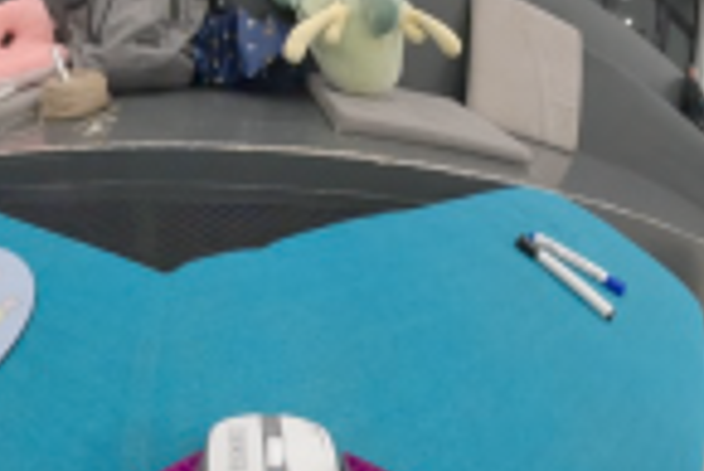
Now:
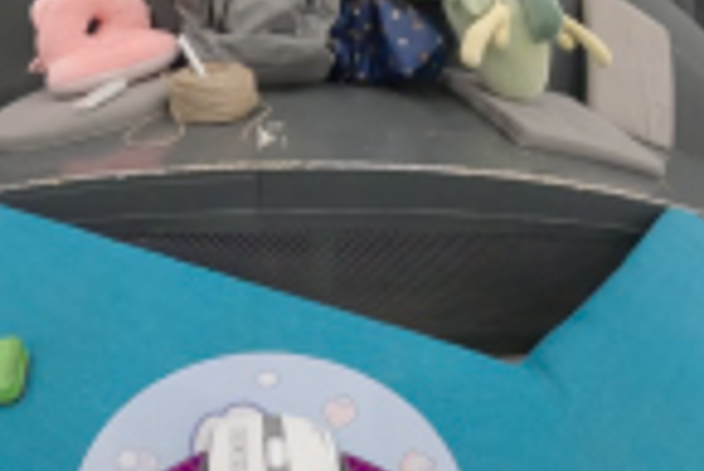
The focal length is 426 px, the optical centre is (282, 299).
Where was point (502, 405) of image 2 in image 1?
[107, 284]
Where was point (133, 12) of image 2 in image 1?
[39, 27]
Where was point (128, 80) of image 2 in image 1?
[18, 85]
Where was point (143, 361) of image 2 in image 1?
out of view
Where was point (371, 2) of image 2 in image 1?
[233, 13]
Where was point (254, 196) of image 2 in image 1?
[68, 171]
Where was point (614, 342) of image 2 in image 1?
[283, 260]
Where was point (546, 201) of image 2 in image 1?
[339, 174]
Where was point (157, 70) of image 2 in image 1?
[44, 77]
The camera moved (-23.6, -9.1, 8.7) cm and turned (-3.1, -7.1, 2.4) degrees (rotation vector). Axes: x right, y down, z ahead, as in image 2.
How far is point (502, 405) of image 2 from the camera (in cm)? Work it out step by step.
In image 1: (107, 284)
Lens distortion: too large to triangulate
Estimated depth ≈ 23.7 cm
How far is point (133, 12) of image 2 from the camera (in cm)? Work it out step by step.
In image 1: (39, 27)
Lens distortion: too large to triangulate
Estimated depth ≈ 76.3 cm
